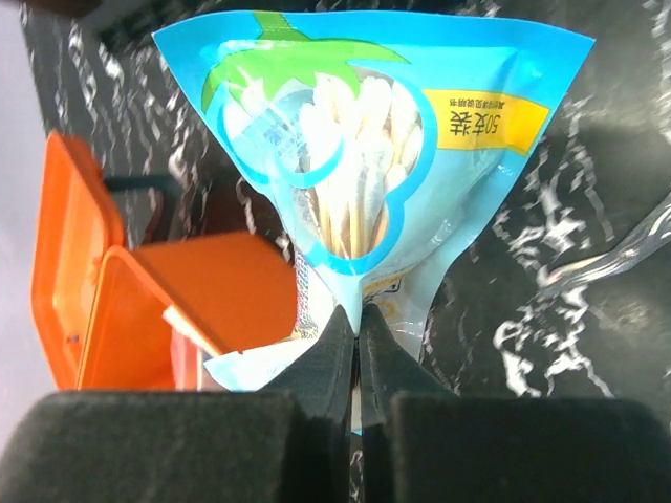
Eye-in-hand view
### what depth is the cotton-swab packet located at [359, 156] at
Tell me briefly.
Roughly 4.3 in from the viewpoint.

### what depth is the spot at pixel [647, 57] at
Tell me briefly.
Roughly 8.8 in from the viewpoint.

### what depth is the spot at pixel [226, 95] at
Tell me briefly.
Roughly 4.4 in from the viewpoint.

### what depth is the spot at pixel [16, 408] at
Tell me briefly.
Roughly 23.8 in from the viewpoint.

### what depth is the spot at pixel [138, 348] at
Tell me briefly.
Roughly 16.1 in from the viewpoint.

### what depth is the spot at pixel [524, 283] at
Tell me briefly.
Roughly 11.0 in from the viewpoint.

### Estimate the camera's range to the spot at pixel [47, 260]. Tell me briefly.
The spot at pixel [47, 260] sits about 18.9 in away.

